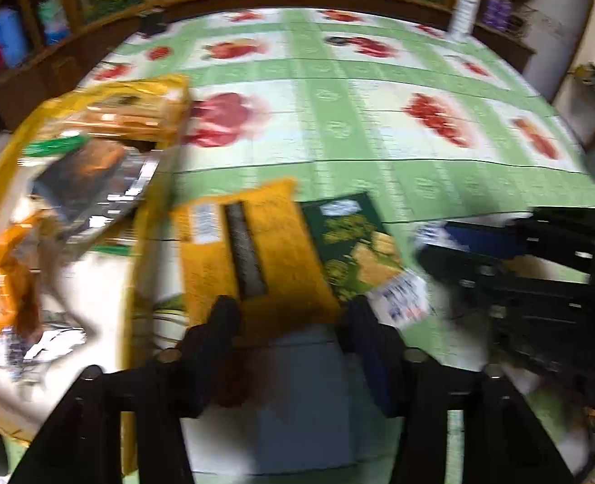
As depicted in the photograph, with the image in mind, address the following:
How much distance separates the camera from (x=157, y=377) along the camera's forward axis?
69mm

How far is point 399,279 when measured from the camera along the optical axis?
155mm

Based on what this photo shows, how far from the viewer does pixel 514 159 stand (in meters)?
0.225

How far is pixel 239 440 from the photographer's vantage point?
0.109 meters

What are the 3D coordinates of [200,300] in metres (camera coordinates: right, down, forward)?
(-0.053, 0.033, 0.145)

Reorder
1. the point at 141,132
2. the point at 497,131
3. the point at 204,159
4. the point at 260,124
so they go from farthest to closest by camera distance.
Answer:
the point at 497,131 → the point at 260,124 → the point at 204,159 → the point at 141,132

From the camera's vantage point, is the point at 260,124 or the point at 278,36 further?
the point at 278,36

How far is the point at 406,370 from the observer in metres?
0.075

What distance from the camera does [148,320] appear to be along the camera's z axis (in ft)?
0.424

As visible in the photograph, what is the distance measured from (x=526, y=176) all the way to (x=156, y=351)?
0.352 m

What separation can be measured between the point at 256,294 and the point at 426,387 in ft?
0.337

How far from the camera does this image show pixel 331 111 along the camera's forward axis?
236mm

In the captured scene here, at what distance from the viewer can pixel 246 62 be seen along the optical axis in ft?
0.954

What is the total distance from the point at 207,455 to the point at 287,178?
0.587 ft

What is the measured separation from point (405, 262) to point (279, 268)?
76 millimetres

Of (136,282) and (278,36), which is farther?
(278,36)

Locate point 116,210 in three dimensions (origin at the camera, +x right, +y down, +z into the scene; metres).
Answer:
(-0.088, -0.014, 0.116)
